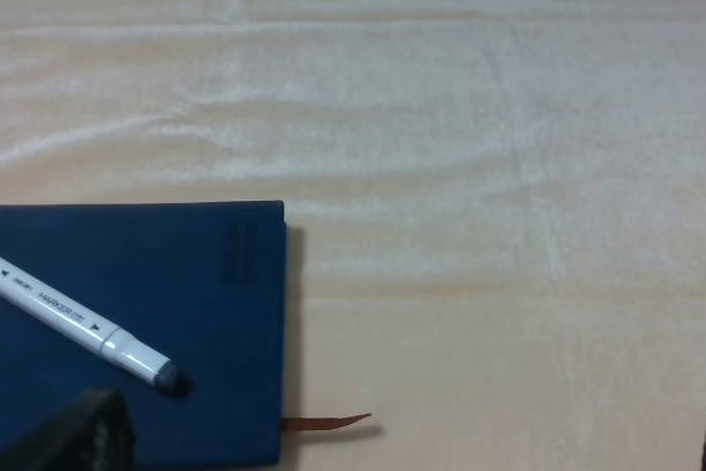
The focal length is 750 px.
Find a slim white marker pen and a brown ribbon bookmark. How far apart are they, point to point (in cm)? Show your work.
Slim white marker pen: pixel (98, 335), depth ≈ 36.4 cm
Brown ribbon bookmark: pixel (290, 425), depth ≈ 36.8 cm
Gap in the image plane ≈ 10.1 cm
Depth gap = 36.8 - 36.4 = 0.4 cm
Straight-line distance = sqrt(gap in the image plane^2 + depth gap^2) = sqrt(10.1^2 + 0.4^2) = 10.1 cm
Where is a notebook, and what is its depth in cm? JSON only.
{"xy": [188, 277], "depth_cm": 40.8}
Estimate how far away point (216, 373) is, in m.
0.38
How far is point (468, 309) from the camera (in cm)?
42.5
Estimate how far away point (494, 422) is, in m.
0.38
